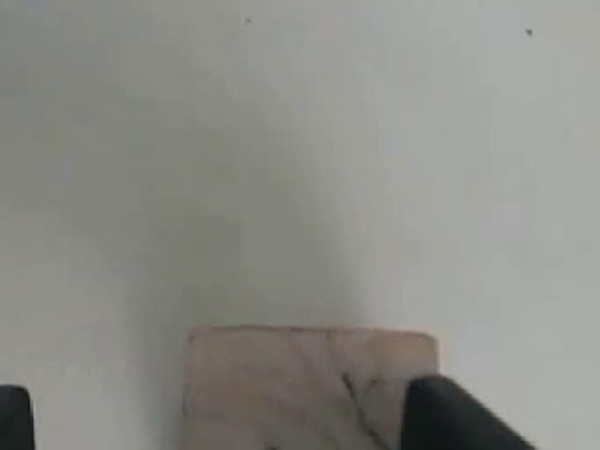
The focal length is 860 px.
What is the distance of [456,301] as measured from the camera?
19.4cm

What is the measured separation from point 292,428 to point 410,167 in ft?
0.294

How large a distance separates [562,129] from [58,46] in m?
0.130

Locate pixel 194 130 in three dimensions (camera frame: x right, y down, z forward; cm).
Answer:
(-2.6, -2.4, 21.5)

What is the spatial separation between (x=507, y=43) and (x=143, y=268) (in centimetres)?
11.0

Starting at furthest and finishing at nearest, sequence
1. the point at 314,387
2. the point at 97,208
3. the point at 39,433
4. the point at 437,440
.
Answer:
the point at 97,208, the point at 39,433, the point at 314,387, the point at 437,440

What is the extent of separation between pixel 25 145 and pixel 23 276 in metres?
0.037

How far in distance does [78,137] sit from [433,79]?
0.297 feet

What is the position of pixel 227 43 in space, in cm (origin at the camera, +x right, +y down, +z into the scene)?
(-1.9, -4.8, 22.9)

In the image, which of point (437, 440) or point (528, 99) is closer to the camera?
point (437, 440)

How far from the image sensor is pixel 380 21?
23.2 centimetres

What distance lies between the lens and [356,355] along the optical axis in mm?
144

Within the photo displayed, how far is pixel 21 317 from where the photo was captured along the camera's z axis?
0.621 ft

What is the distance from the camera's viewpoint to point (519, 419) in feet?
0.595

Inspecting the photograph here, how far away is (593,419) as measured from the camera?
0.596 ft

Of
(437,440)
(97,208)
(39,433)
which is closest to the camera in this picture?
(437,440)

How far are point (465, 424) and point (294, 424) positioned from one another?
40mm

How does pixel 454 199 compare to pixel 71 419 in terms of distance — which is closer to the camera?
pixel 71 419

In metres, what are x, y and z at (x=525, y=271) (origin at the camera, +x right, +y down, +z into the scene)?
(0.049, 0.010, 0.197)

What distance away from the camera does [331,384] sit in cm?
14.1

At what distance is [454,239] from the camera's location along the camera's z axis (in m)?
0.201

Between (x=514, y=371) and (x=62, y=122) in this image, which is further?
(x=62, y=122)

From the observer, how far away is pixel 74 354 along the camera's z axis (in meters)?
0.185
